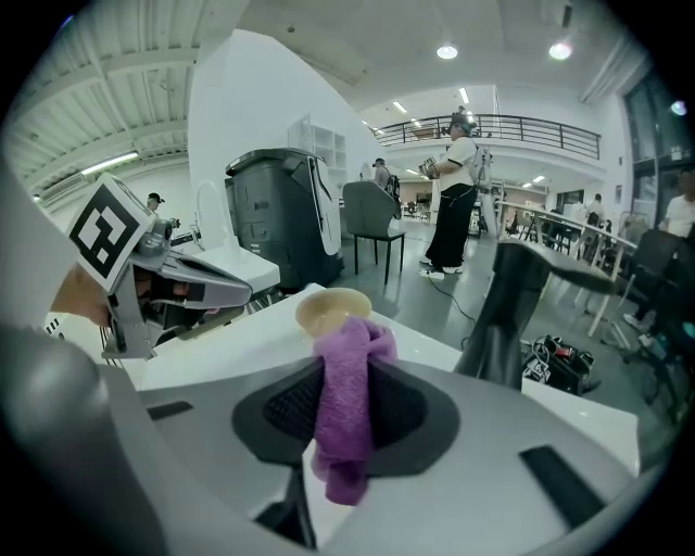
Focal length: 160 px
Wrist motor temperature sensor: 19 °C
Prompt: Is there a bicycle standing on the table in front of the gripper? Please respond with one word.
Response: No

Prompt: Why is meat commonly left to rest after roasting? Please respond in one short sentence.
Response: Resting allows the meat to retain more of its juices when it is carved.

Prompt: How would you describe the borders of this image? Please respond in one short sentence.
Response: The corners of the image are dark, as is typical of a wide fisheye view.

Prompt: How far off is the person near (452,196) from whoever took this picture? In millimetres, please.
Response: 1213mm

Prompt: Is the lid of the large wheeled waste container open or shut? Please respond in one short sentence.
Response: The lid of the container is shut.

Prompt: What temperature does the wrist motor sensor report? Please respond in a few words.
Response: 19 °C

